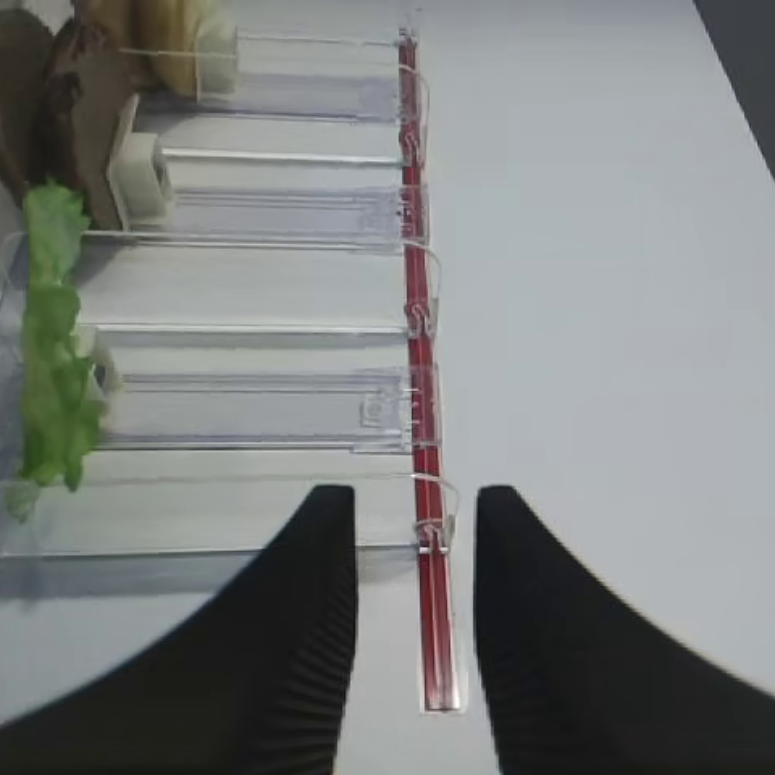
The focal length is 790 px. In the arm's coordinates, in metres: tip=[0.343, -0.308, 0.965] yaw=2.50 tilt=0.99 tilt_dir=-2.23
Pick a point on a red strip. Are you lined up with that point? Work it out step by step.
Red strip: at (436, 604)
Going straight down, the gripper lands at: (401, 736)
Error right in the picture ~ 0.013 m
Error up in the picture ~ 0.045 m
Picture right, in the arm's axes = (cos(yaw), sin(yaw)) = (cos(2.50), sin(2.50)) = (-0.801, 0.598)
Picture up, in the arm's axes = (-sin(yaw), cos(yaw)) = (-0.598, -0.801)
Move = error right * picture right + error up * picture up = 0.013 * (-0.801, 0.598) + 0.045 * (-0.598, -0.801) = (-0.037, -0.028) m
Goal = tip + move = (0.343, -0.308) + (-0.037, -0.028) = (0.306, -0.336) m
Distance to move = sqrt((-0.037)**2 + (-0.028)**2) = 0.046 m
Lined up (within 0.02 m)? 0.046 >= 0.02, so no
